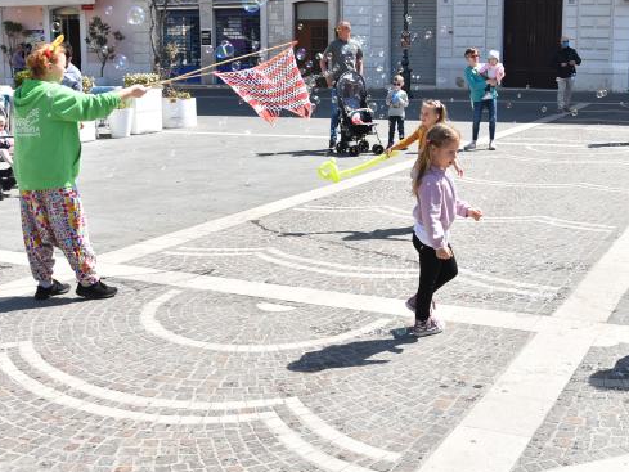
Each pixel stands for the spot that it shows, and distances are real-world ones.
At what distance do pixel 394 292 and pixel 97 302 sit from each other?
6.73 feet

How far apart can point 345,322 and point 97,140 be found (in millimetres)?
11351

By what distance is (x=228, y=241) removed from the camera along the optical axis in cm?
813

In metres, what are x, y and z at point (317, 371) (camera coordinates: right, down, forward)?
(0.01, 0.73, 4.99)

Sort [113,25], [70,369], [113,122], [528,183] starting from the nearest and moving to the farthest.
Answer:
[70,369] → [528,183] → [113,122] → [113,25]

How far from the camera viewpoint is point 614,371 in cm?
493

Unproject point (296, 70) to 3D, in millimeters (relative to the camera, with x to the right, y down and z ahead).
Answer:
(-235, -2172, 11926)

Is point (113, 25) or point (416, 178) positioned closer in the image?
point (416, 178)

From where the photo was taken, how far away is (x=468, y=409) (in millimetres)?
4463

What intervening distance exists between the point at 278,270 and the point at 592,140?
9.74 metres

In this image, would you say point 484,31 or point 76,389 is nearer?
point 76,389

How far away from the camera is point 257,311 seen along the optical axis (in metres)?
6.06

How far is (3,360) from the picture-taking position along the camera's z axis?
5229 millimetres

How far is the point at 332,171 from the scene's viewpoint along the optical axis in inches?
301

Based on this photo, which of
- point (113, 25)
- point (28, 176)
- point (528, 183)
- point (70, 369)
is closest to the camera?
point (70, 369)

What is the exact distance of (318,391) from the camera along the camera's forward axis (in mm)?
4722

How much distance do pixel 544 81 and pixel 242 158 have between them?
1581cm

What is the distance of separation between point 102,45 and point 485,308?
29.0 m

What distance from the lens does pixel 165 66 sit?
30.8 metres

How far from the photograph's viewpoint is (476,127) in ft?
45.9

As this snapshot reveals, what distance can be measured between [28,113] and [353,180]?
19.5 feet

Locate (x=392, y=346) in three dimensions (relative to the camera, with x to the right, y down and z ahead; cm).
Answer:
(46, 64, 537)

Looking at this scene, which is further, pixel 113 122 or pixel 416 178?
pixel 113 122
